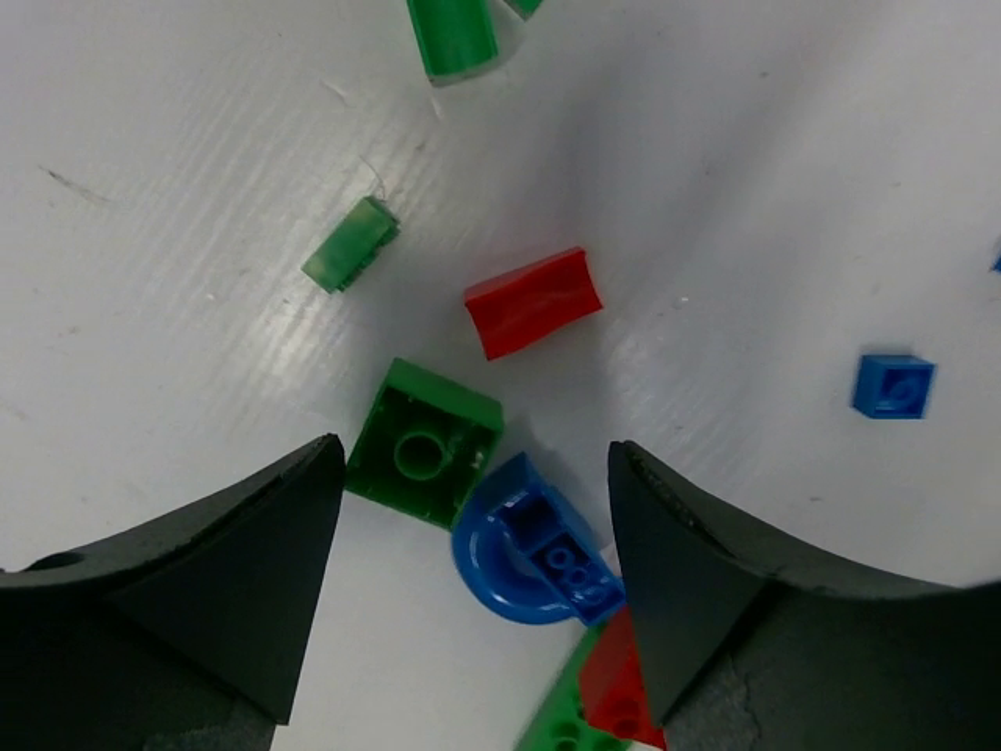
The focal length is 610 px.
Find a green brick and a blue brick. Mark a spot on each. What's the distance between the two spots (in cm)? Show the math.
Green brick: pixel (432, 431), depth ≈ 15.0 cm
Blue brick: pixel (895, 382), depth ≈ 16.4 cm
Offset in the image plane ≈ 12.4 cm
Depth offset = 16.4 - 15.0 = 1.4 cm
Straight-line distance = sqrt(offset in the image plane^2 + depth offset^2) = sqrt(12.4^2 + 1.4^2) = 12.5 cm
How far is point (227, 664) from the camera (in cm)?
8.9
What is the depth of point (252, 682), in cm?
9.8
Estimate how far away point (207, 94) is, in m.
0.144
